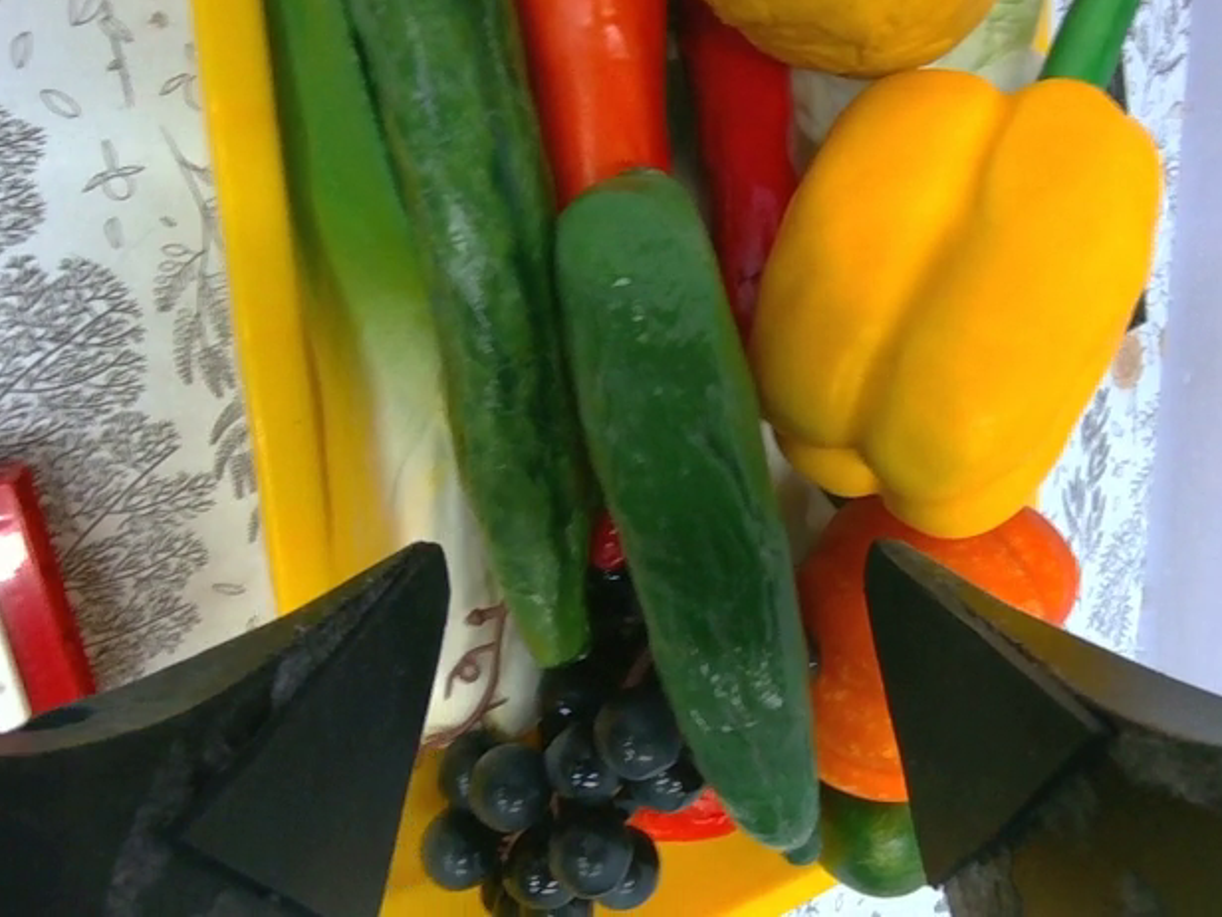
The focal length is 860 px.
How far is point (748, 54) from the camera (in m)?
0.185
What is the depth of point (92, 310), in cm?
20.1
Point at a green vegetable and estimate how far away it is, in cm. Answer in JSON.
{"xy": [671, 419], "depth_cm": 14.4}
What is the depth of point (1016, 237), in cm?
14.8
